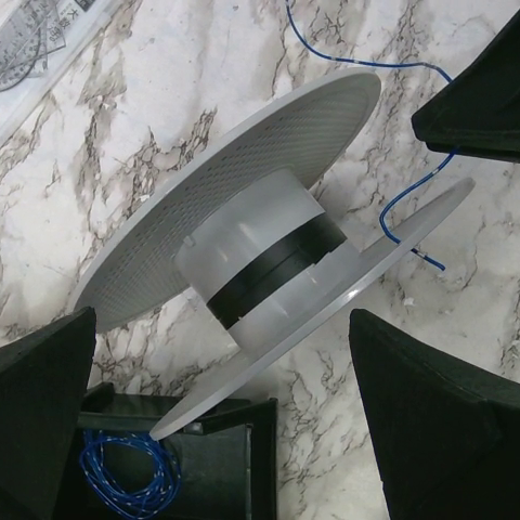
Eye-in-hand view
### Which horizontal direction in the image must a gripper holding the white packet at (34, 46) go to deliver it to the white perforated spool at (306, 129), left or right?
right

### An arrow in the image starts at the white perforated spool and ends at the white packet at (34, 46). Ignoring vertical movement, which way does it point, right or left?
left

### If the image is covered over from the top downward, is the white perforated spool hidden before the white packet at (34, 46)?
no

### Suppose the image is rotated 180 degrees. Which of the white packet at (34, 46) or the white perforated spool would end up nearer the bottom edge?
the white packet

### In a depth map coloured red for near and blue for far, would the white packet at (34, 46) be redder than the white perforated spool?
no

